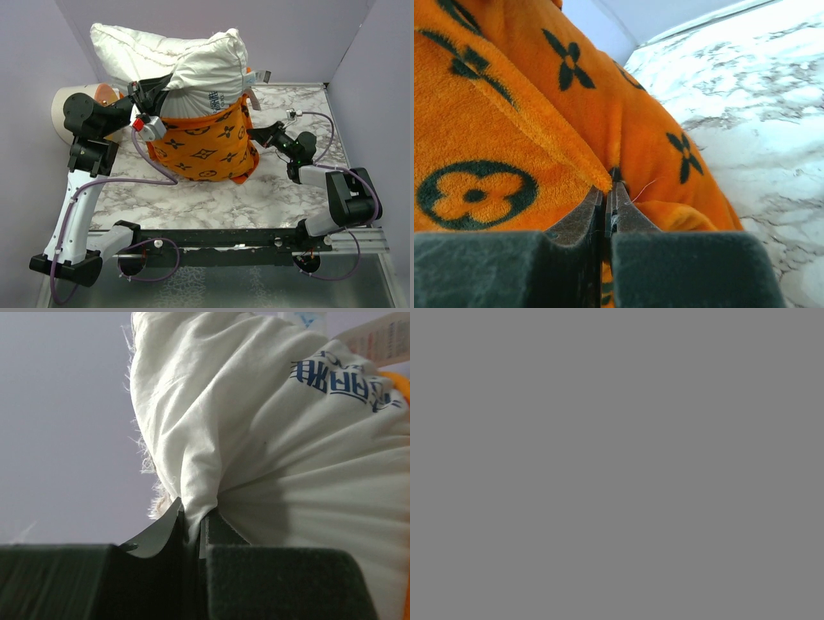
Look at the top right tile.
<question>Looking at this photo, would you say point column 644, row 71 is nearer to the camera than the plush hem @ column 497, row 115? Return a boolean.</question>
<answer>false</answer>
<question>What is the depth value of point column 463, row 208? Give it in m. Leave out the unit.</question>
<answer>0.137</answer>
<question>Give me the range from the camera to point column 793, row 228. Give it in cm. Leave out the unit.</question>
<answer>23.4</answer>
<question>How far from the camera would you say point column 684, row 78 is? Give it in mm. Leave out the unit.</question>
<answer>518</answer>
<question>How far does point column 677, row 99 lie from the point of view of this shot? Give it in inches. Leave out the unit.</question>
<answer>19.6</answer>
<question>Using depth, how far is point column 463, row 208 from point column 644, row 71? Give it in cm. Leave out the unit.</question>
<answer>63.5</answer>
